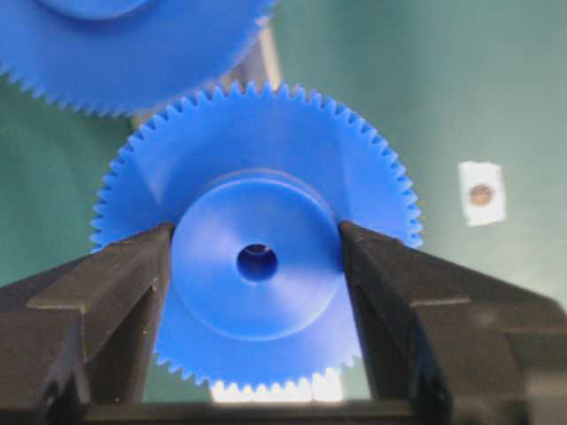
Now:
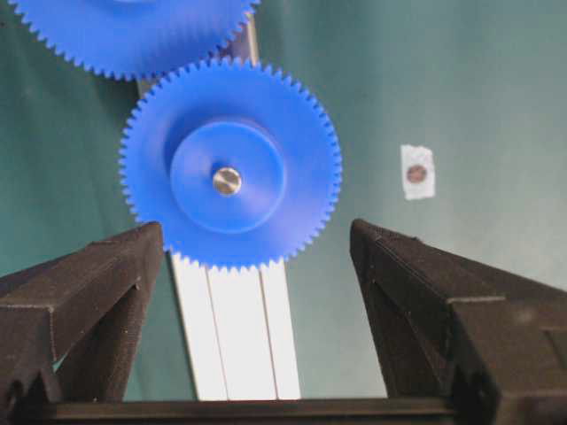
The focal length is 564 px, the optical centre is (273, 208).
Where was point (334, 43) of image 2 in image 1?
[371, 44]
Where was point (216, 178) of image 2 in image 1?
moved
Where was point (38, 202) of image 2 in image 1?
[28, 259]
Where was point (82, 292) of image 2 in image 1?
on the gripper
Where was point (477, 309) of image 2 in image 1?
on the gripper
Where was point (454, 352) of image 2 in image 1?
on the gripper
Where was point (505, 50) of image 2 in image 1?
out of view
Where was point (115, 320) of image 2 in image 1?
on the gripper
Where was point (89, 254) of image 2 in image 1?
on the gripper
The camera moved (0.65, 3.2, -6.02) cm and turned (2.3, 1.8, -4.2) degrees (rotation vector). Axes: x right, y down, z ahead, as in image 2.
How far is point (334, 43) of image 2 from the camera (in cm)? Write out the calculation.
Same point in image 1: (371, 44)
Lens distortion: small
Corrected for the turn = (371, 44) rotated by (-2.3, -1.8, 4.2) degrees = (363, 76)
Parallax in y = 76 - 43 = 33 px
Pixels from centre = 76 - 208 = -132 px
Depth = (focal length * move down - pixels from centre * move ahead) / parallax = (564 * 3.2 - (-132) * (-6.02)) / 33 = (1804.8 - 794.64) / 33 = 1010.16 / 33 = 30.6 cm
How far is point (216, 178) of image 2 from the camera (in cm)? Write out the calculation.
Same point in image 1: it moved, so can't triangulate
Depth ~ 19.9 cm
